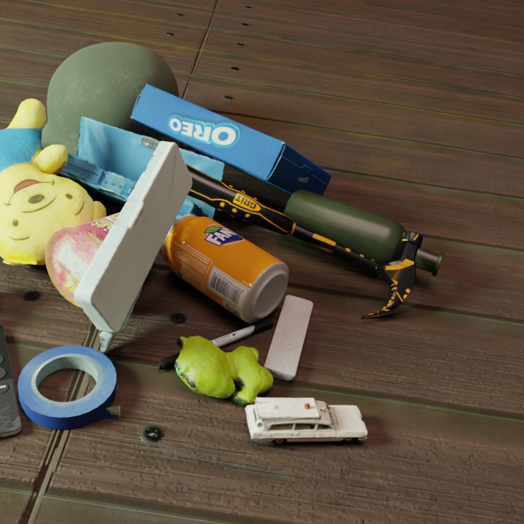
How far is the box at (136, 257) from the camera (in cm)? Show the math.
Opposite edges: (179, 149), (93, 324)
Real size parallel to the image plane ≈ 19.8 cm
Size in the image = sqrt((179 - 93)^2 + (324 - 149)^2) = 195 px
Focal length ≈ 670 px
Distance = focal length * real size / size in the image = 670 * 19.8 / 195 = 68.0 cm
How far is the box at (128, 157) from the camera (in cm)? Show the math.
Opposite edges: (67, 161), (215, 210)
Real size parallel to the image plane ≈ 20.6 cm
Size in the image = sqrt((215 - 67)^2 + (210 - 161)^2) = 156 px
Distance = focal length * real size / size in the image = 670 * 20.6 / 156 = 88.5 cm
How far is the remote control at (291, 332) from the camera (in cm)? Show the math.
Opposite edges: (300, 297), (277, 378)
Real size parallel to the image plane ≈ 9.3 cm
Size in the image = sqrt((300 - 277)^2 + (378 - 297)^2) = 84 px
Distance = focal length * real size / size in the image = 670 * 9.3 / 84 = 74.2 cm
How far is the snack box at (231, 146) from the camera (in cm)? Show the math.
Opposite edges: (137, 97), (327, 187)
Real size parallel to the image plane ≈ 29.9 cm
Size in the image = sqrt((327 - 137)^2 + (187 - 97)^2) = 210 px
Distance = focal length * real size / size in the image = 670 * 29.9 / 210 = 95.4 cm
